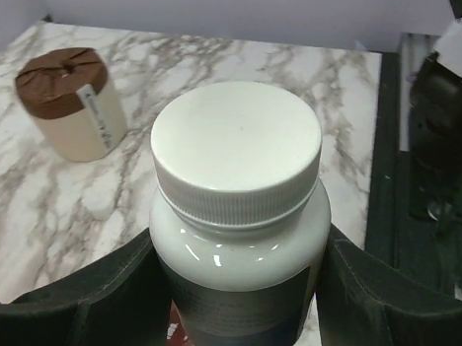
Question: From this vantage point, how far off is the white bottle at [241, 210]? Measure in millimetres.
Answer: 82mm

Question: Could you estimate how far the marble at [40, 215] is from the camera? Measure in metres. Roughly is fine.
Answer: 0.47m

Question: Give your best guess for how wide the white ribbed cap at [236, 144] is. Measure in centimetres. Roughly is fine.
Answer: 4cm

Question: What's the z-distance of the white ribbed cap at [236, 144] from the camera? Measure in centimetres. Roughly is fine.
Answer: 9cm

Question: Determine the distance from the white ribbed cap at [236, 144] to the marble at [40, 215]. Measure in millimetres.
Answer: 475mm

